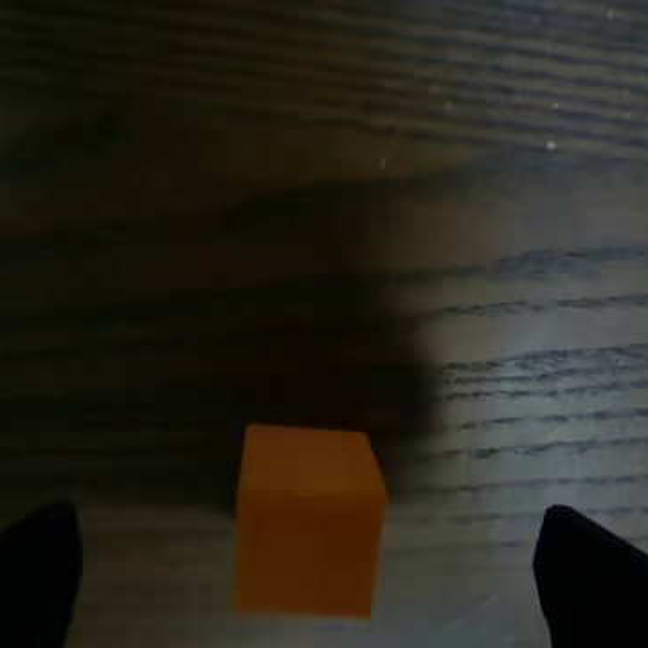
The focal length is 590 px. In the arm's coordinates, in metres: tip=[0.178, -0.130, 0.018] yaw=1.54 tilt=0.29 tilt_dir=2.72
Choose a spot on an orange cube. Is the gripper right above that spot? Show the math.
Orange cube: pixel (310, 540)
Where the gripper would land: (301, 539)
Gap right in the image ≈ 0.001 m
Gap up in the image ≈ 0.000 m
Image right, in the arm's axes = (cos(yaw), sin(yaw)) = (cos(1.54), sin(1.54)) = (0.031, 1.000)
Image up, in the arm's axes = (-sin(yaw), cos(yaw)) = (-1.000, 0.031)
Move = gap right × image right + gap up × image up = 0.001 × (0.031, 1.000) + 0.000 × (-1.000, 0.031) = (0.000, 0.001) m
Target = tip + move = (0.178, -0.130) + (0.000, 0.001) = (0.178, -0.129) m
Distance to move = √(0.000² + 0.001²) = 0.001 m
Lined up (within 0.02 m)? 0.001 < 0.02, so yes
